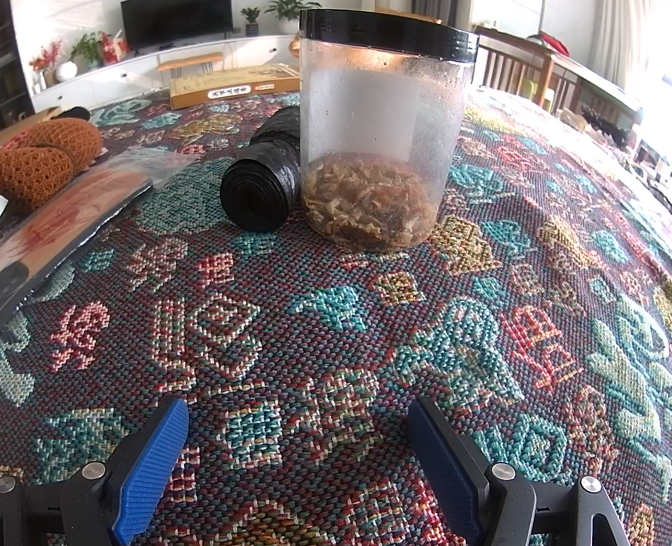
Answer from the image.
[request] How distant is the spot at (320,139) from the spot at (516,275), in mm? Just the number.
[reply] 135
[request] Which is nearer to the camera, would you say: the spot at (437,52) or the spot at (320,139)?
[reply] spot at (437,52)
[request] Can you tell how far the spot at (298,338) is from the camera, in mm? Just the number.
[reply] 141
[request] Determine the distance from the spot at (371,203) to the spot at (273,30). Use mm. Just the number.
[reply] 2914
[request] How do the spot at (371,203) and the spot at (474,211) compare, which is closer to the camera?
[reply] spot at (371,203)
